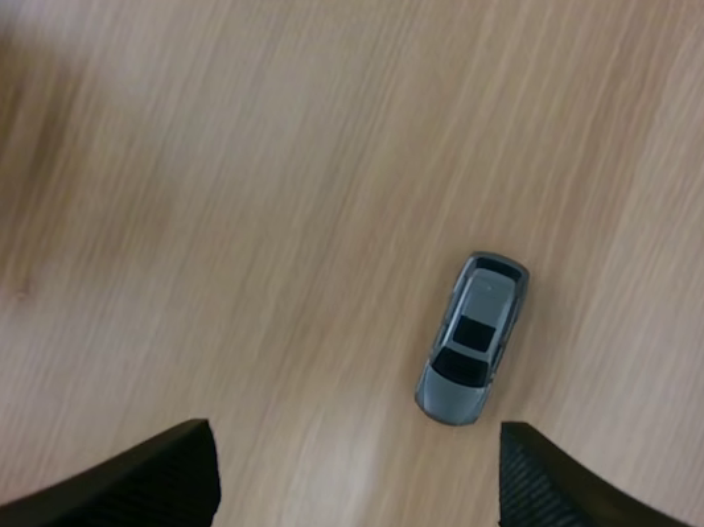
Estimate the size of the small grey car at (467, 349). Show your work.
Actual size ≈ 6.9 cm
Edge pixels: (440, 422), (503, 256)
Size in pixels = √((503 − 440)² + (422 − 256)²) = 178 px
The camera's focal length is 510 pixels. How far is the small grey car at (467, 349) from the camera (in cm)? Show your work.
Depth = focal length × actual size ÷ size in pixels = 510 × 6.9 ÷ 178 = 19.8 cm
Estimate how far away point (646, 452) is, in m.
0.21
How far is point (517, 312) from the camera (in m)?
0.20
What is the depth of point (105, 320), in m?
0.22
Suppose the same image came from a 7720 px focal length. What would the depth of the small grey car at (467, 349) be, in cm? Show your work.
Depth = focal length × actual size ÷ size in pixels = 7720 × 6.9 ÷ 178 = 299.3 cm
